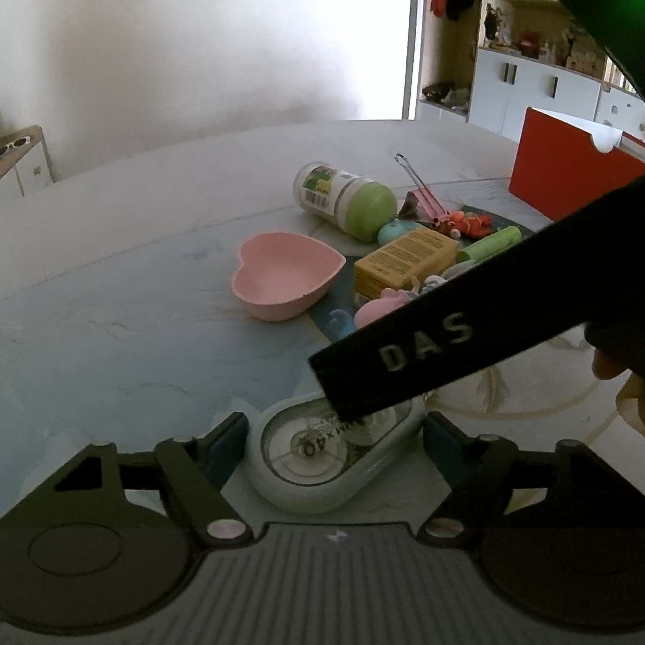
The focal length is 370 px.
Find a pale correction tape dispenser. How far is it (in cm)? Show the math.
Pixel: (319, 471)
Opposite edges: (245, 452), (396, 457)
Size in pixels = √((396 - 245)² + (457 - 452)²) = 151 px
Real size ≈ 5.6 cm
Distance from the camera = focal length × real size / size in pixels = 370 × 5.6 / 151 = 13.7 cm
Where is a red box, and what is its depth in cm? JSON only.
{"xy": [568, 173], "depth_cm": 28.1}
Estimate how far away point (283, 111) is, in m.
1.067
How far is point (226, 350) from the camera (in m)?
0.200
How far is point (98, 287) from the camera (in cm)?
24.0
